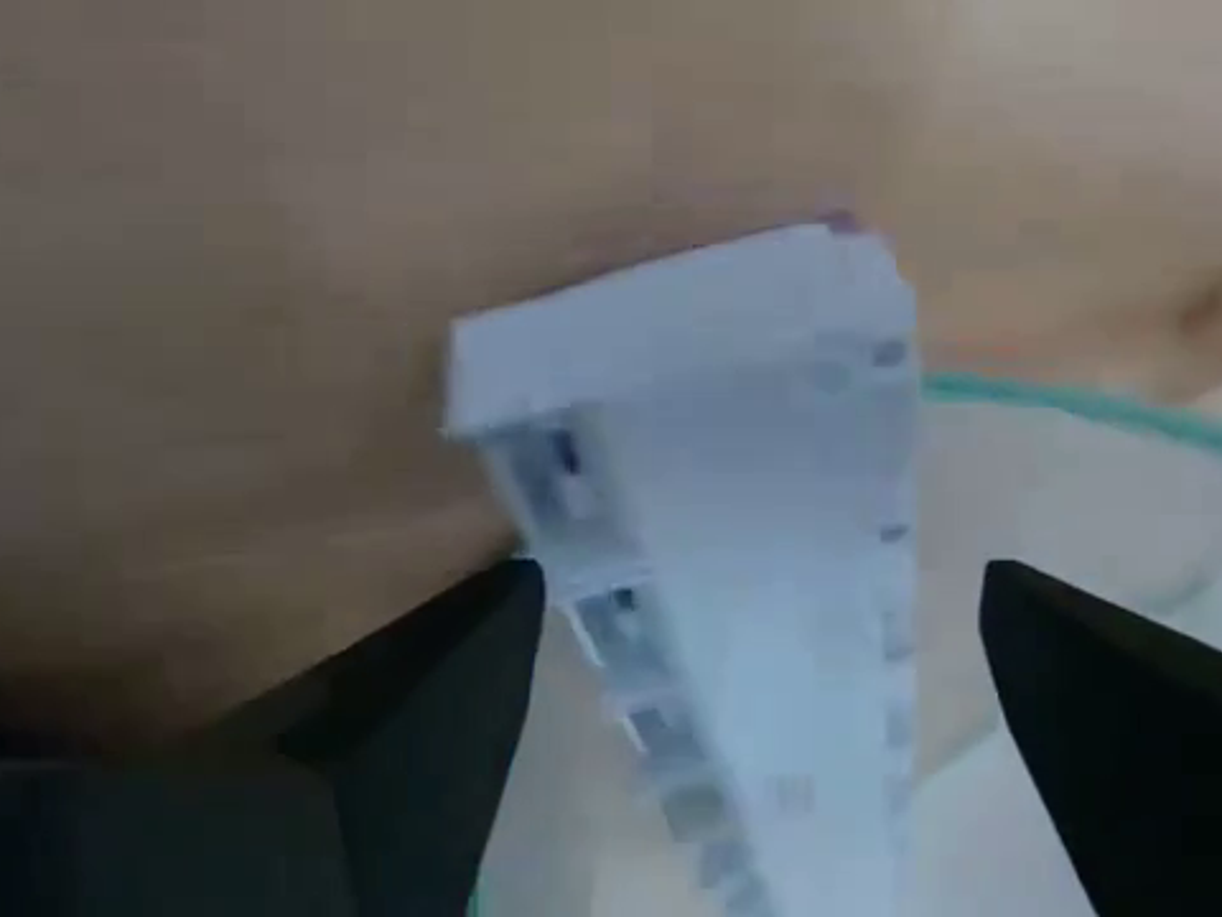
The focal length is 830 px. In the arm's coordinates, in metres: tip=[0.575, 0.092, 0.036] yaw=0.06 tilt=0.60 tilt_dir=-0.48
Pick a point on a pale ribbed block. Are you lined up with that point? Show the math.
Pale ribbed block: pixel (719, 485)
Going straight down, the gripper lands at: (635, 454)
Error right in the picture ≈ -0.001 m
Error up in the picture ≈ 0.012 m, ignoring height (the point only appears below the landing spot because of the viewpoint)
Picture right, in the arm's axes = (cos(yaw), sin(yaw)) = (cos(0.06), sin(0.06)) = (0.998, 0.060)
Picture up, in the arm's axes = (-sin(yaw), cos(yaw)) = (-0.060, 0.998)
Move = error right × picture right + error up × picture up = -0.001 × (0.998, 0.060) + 0.012 × (-0.060, 0.998) = (-0.002, 0.012) m
New position = tip + move = (0.575, 0.092) + (-0.002, 0.012) = (0.573, 0.104) m
Length of the move = √((-0.002)² + 0.012²) = 0.012 m
Lined up (within 0.02 m)? 0.012 < 0.02, so yes
